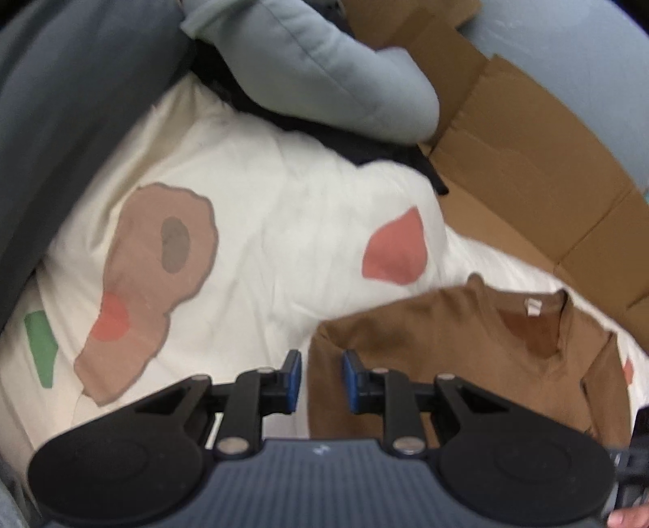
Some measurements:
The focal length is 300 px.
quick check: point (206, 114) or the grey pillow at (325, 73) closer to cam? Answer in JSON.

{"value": "grey pillow at (325, 73)"}

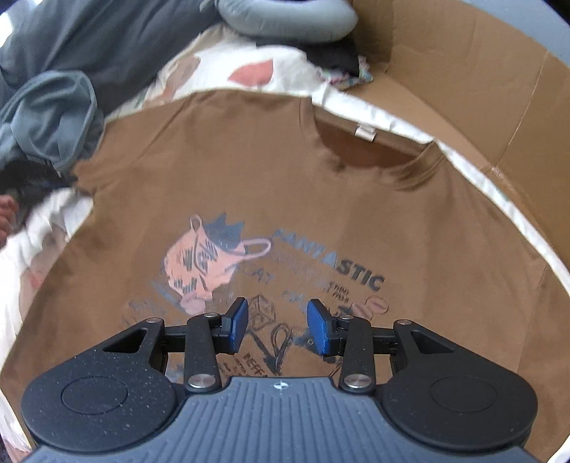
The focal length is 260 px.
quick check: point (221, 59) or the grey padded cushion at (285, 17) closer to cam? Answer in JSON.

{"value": "grey padded cushion at (285, 17)"}

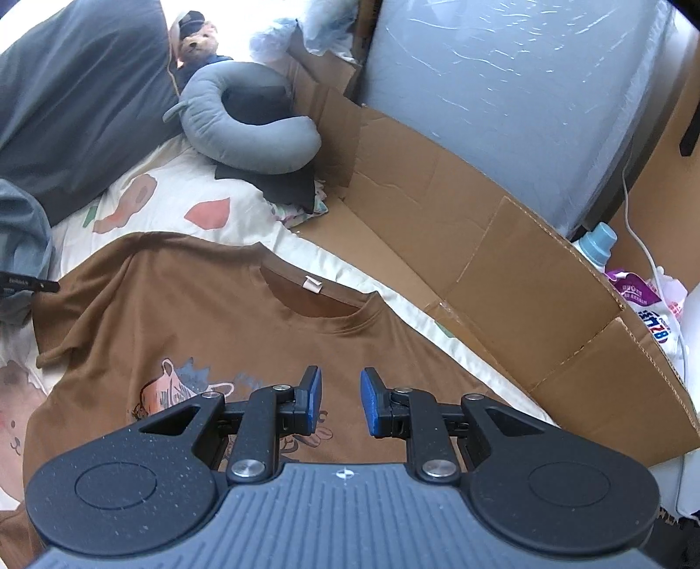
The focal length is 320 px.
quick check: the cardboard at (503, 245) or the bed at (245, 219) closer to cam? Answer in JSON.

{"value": "cardboard"}

